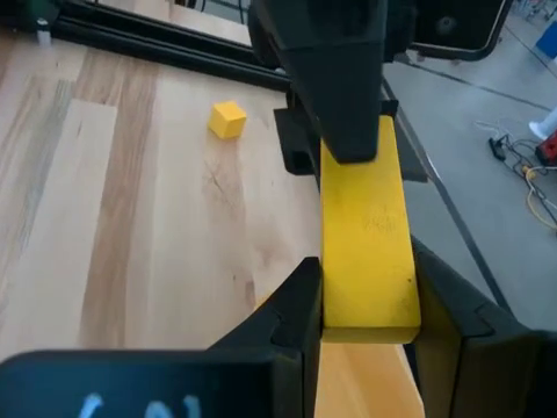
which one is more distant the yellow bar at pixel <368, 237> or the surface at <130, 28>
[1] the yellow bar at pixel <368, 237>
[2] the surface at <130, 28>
[2]
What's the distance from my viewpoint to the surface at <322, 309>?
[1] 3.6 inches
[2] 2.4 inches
[1]
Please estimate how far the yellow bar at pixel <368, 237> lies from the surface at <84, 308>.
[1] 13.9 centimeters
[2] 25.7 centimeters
[2]
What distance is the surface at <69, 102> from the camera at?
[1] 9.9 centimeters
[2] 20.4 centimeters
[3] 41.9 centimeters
[3]
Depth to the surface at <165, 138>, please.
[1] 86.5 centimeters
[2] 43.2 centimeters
[2]
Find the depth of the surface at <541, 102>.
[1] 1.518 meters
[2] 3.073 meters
[2]
